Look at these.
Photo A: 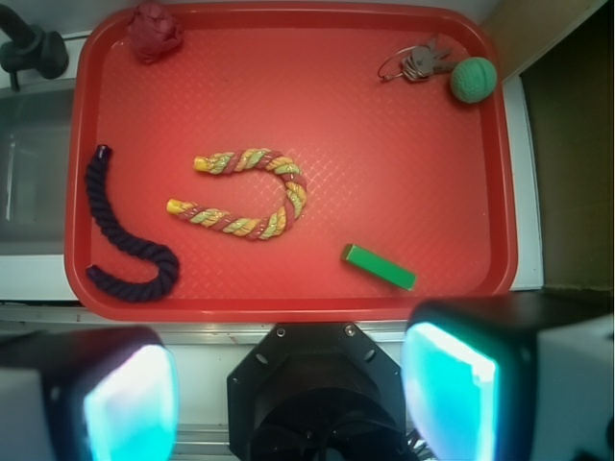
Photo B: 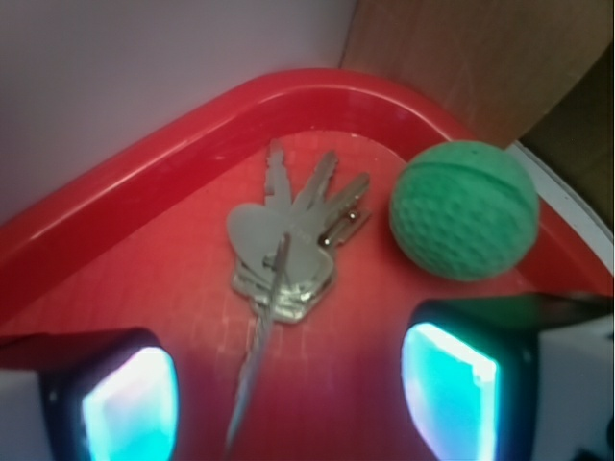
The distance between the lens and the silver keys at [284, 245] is 10.1 cm.
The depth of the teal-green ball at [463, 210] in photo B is 7.6 cm.
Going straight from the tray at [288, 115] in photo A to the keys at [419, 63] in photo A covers 13.9 cm.
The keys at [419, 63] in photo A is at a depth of 30.0 cm.
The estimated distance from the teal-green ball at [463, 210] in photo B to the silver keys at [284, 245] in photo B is 5.2 cm.
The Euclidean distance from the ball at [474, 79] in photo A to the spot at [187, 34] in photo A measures 27.9 cm.
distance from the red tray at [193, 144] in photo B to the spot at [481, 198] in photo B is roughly 8.5 cm
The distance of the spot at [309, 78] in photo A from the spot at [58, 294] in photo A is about 31.7 cm.
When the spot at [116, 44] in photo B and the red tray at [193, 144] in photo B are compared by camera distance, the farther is the red tray at [193, 144] in photo B.
